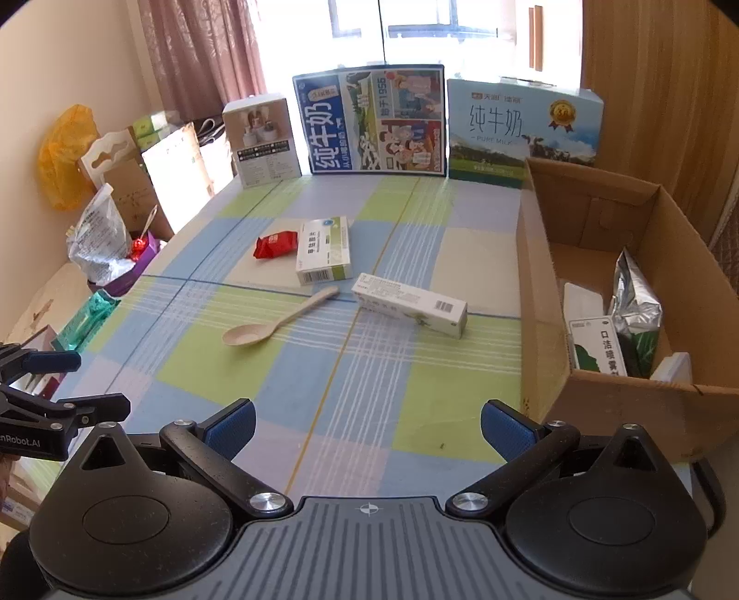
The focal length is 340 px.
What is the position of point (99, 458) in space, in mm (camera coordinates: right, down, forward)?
(-67, 34, 61)

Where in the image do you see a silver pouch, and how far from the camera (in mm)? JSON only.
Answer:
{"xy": [635, 300], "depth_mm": 303}

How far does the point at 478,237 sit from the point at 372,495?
1.241 ft

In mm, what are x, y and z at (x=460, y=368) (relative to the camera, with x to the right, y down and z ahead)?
(92, 49, 336)

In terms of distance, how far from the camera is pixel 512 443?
0.102m

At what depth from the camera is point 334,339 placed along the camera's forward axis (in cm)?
38.1

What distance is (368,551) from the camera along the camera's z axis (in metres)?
0.046

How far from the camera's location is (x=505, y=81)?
0.442m

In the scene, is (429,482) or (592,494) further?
(429,482)

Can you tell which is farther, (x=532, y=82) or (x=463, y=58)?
(x=463, y=58)

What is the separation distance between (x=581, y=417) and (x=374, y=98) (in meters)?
0.578

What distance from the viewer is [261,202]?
62.3 centimetres

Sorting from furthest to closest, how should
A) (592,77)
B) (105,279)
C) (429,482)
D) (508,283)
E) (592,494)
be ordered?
(105,279), (592,77), (508,283), (429,482), (592,494)

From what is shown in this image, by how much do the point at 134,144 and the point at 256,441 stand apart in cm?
161.5

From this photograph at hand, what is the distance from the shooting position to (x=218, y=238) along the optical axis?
0.554 meters

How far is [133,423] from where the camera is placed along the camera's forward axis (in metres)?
0.317

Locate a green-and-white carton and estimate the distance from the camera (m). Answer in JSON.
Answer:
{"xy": [598, 346], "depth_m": 0.265}

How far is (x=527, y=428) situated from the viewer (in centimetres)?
9.5

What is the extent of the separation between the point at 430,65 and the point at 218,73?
136.1cm
